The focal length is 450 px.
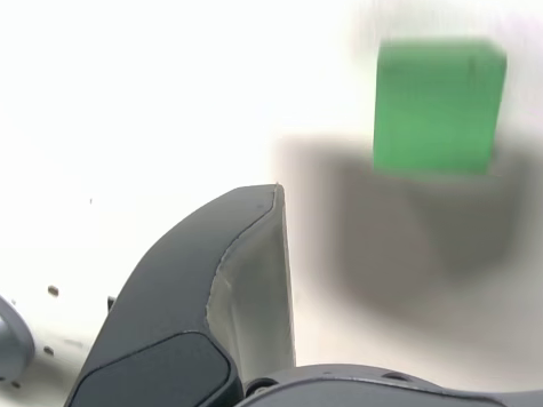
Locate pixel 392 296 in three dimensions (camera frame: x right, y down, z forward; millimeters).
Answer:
(65, 50, 237)

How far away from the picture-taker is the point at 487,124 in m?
0.15

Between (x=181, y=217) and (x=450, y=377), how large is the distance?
18.2 centimetres

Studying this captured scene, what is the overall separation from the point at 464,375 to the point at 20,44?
0.29m

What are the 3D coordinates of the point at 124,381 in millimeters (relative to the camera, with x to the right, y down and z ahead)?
(-23, 27, 67)

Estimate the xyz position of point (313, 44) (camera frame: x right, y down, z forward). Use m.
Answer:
(0.018, -0.066, 0.188)

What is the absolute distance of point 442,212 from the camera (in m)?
0.21

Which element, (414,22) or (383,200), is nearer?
(414,22)

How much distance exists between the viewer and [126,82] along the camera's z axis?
21.7cm

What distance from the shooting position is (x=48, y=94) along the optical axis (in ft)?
0.75

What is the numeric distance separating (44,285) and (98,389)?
0.27 m

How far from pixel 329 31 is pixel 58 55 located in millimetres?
130

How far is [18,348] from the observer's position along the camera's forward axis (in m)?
0.32

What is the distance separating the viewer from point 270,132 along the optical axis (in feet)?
0.69

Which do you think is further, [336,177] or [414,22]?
[336,177]

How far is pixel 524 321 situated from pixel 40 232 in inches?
11.14

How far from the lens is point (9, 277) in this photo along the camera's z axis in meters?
0.30

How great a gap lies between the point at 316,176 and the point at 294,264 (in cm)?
5.4

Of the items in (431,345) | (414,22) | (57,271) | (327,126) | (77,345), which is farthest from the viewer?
(77,345)

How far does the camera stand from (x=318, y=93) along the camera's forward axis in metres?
0.20

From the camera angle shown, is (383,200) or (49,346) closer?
(383,200)

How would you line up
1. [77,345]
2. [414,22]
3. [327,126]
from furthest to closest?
[77,345]
[327,126]
[414,22]

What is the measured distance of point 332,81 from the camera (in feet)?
0.64
